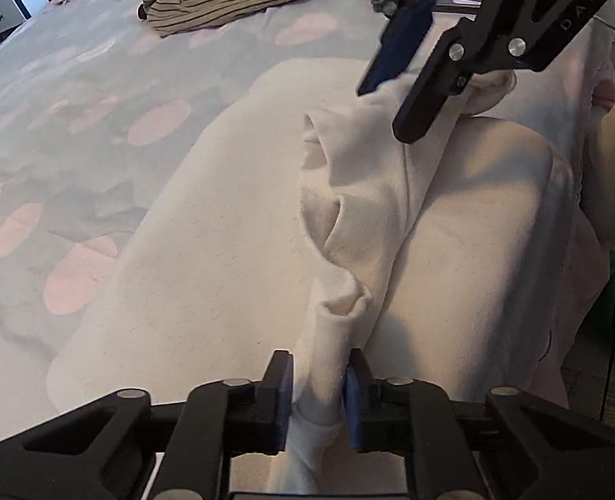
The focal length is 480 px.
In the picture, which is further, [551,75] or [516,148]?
[551,75]

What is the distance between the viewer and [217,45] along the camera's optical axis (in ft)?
1.711

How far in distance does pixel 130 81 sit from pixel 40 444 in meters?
0.568

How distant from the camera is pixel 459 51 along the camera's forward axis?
17.3cm

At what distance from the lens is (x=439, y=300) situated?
187 mm

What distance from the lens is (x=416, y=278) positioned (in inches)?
7.59

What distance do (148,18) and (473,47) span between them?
2.125ft

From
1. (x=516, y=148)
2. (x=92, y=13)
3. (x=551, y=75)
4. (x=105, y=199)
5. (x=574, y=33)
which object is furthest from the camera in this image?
(x=92, y=13)

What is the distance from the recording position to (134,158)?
1.373 feet

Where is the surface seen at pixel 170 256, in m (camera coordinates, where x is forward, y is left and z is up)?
(0.220, 0.064, -0.003)

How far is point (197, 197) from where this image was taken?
0.238 metres

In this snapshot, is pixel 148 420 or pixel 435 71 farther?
pixel 435 71

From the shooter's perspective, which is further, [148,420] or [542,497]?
[148,420]

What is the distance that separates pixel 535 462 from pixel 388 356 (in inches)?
4.41

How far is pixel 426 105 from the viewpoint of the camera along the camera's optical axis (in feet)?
0.637

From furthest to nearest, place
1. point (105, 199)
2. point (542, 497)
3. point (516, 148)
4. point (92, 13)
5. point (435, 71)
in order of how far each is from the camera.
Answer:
point (92, 13) → point (105, 199) → point (516, 148) → point (435, 71) → point (542, 497)

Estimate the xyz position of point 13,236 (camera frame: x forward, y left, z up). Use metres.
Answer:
(0.416, 0.292, 0.013)

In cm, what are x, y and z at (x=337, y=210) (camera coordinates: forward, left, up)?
(18.5, -1.1, 1.5)

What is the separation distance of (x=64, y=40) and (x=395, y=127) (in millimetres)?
988

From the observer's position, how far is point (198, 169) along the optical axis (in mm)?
249

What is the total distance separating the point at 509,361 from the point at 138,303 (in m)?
0.176

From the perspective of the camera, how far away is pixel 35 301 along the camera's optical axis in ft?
1.109

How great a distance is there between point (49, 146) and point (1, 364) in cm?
31.6
